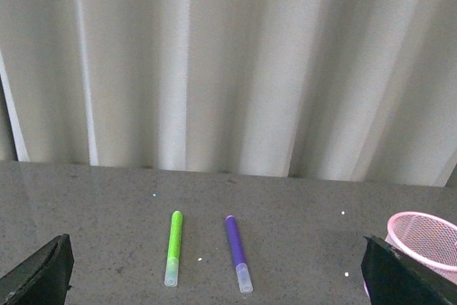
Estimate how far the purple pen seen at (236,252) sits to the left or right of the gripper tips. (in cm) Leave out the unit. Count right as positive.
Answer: 6.5
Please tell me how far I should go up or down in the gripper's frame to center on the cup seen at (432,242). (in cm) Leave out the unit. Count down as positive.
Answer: 21.9
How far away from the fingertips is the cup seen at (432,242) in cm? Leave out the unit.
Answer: 45.0
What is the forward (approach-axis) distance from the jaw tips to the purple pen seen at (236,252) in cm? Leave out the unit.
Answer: 28.9
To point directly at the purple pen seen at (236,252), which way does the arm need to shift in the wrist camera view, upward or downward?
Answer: down
